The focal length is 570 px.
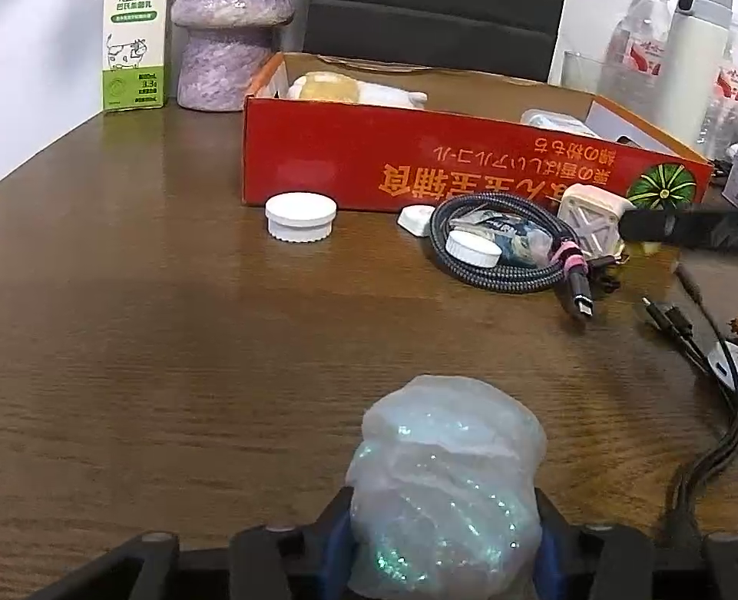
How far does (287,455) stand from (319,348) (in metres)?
0.06

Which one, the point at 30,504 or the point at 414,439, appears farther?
the point at 30,504

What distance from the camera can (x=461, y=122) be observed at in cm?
33.0

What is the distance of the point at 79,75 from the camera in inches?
25.30

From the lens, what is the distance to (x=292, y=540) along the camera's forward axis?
98 mm

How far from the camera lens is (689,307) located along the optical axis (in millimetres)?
304

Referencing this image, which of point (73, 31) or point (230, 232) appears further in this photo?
point (73, 31)

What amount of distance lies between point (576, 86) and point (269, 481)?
0.55 m

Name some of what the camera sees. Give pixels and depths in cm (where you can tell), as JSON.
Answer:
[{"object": "coiled black cable", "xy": [528, 282]}, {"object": "milk carton", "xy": [138, 11], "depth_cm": 52.1}, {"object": "box", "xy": [417, 170], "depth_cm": 34.8}, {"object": "crumpled clear plastic bag", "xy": [448, 484]}, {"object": "wooden table", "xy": [103, 346], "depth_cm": 22.9}]

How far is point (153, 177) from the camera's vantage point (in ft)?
1.31

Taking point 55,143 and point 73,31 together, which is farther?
point 73,31

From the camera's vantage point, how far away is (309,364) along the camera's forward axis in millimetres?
230

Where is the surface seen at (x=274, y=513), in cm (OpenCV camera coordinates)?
(-3.0, 6.5, 16.6)

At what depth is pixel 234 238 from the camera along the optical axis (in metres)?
0.32

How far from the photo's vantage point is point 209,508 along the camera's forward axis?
165 mm

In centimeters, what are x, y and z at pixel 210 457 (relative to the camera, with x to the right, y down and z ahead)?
(-5.4, 5.2, 18.3)

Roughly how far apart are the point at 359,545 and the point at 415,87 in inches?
19.16

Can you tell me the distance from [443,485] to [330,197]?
26.3 centimetres
